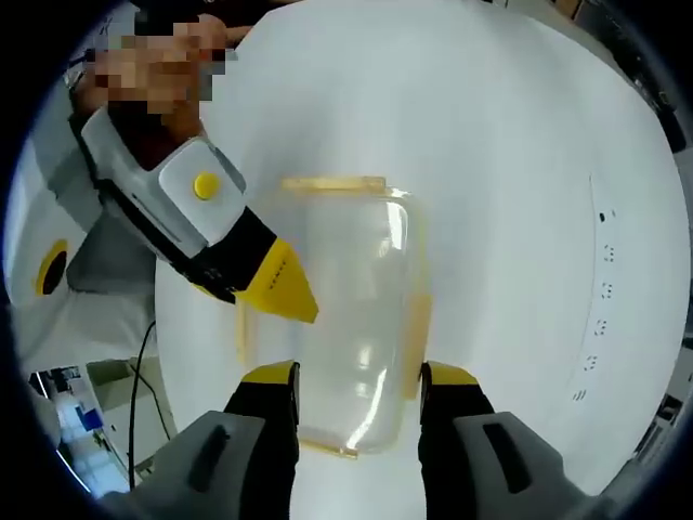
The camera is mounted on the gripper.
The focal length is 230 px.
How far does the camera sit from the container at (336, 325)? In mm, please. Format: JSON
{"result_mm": 196}
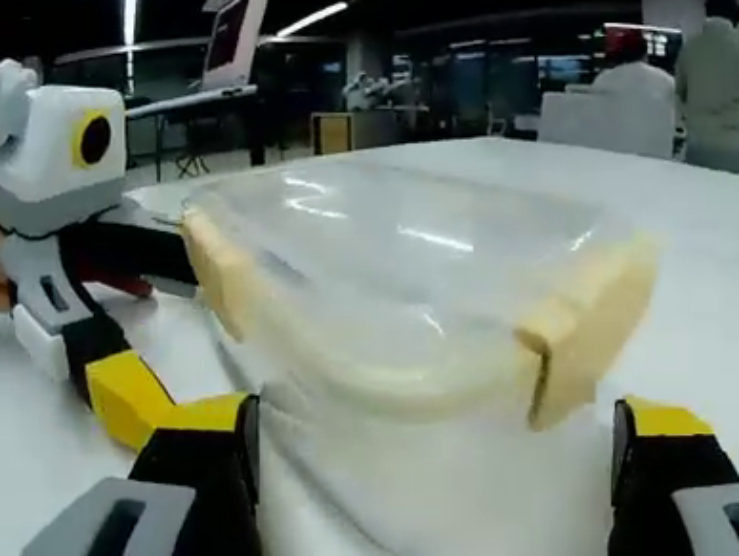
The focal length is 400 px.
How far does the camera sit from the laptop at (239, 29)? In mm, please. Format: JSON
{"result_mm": 705}
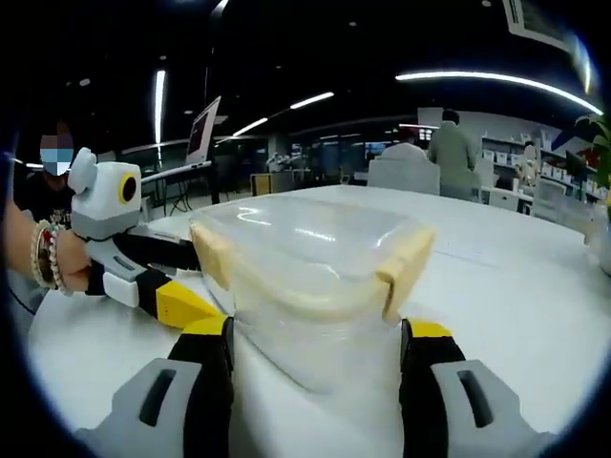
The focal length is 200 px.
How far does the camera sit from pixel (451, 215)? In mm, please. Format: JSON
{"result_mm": 420}
